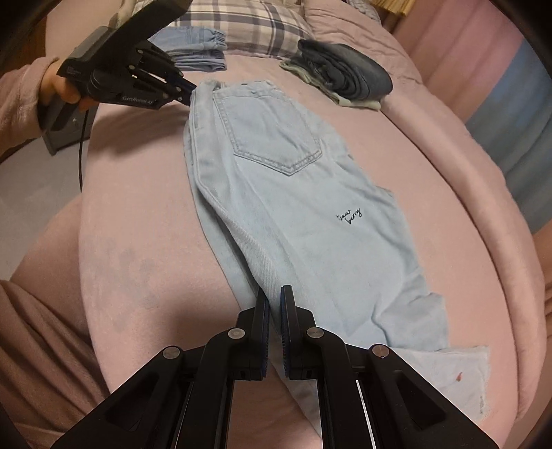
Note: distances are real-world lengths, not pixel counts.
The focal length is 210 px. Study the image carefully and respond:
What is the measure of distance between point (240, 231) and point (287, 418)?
0.12 m

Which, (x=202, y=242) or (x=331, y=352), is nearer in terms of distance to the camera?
(x=331, y=352)

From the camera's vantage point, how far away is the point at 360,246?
165mm

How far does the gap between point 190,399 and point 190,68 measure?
0.46m

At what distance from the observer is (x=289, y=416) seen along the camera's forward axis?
0.314 ft

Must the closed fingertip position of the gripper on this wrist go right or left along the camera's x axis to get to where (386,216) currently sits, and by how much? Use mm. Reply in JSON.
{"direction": "right", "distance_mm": 109}

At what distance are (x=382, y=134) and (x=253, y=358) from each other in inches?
17.40

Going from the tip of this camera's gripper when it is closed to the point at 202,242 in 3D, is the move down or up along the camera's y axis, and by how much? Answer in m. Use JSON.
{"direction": "up", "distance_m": 0.032}

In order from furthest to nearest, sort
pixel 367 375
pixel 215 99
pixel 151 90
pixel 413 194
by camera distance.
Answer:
pixel 413 194 > pixel 215 99 > pixel 151 90 > pixel 367 375

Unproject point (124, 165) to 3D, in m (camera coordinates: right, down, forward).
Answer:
(-0.136, -0.063, 0.150)

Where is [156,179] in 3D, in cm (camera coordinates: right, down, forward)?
(-9.9, -4.7, 15.2)

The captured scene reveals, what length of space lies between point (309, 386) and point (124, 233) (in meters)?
0.16

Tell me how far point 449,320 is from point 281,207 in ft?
0.74

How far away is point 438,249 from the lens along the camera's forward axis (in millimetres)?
225

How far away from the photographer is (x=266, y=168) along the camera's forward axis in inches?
6.39

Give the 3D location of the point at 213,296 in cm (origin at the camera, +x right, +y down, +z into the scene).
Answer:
(-3.8, 3.7, 12.3)

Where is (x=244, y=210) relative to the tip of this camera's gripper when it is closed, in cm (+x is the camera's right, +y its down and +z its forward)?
(-2.2, -5.3, 1.0)

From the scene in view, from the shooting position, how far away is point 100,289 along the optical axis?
99 mm

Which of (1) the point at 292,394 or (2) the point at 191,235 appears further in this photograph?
(2) the point at 191,235

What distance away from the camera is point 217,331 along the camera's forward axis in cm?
11.3

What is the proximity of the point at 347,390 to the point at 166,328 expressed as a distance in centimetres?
10.2

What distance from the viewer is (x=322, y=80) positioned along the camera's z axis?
0.36 meters

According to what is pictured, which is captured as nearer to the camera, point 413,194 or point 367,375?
point 367,375

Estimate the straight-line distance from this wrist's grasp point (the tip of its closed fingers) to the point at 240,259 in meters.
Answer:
0.03

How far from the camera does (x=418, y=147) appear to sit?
40.3 cm

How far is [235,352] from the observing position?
0.222ft

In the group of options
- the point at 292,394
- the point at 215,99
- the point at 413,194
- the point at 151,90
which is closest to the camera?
the point at 292,394
